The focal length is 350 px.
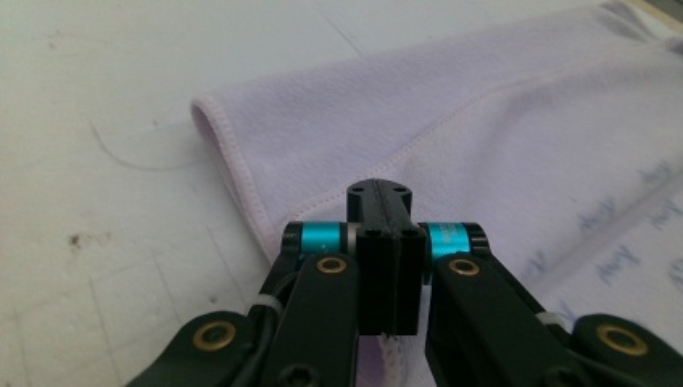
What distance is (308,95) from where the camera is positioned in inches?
6.52

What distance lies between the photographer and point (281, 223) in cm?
11.8

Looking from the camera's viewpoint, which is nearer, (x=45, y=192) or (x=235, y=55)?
(x=45, y=192)

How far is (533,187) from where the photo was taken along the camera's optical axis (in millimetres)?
175

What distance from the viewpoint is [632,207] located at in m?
0.180

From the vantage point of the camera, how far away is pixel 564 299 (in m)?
0.136

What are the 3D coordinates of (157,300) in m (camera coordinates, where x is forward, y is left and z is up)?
(0.112, 0.059, -0.035)

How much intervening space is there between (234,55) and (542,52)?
0.214m

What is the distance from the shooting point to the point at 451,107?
0.193 m

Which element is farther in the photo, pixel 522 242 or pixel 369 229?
pixel 522 242

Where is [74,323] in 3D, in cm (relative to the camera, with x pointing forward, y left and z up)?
(10.4, 8.0, -4.0)

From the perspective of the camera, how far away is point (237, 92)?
143 millimetres

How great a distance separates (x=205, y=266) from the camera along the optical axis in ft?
0.399

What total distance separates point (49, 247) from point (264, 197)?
73 mm

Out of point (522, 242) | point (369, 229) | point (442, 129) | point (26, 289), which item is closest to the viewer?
point (369, 229)

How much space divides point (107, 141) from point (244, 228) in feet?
0.236

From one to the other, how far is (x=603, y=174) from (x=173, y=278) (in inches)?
8.48
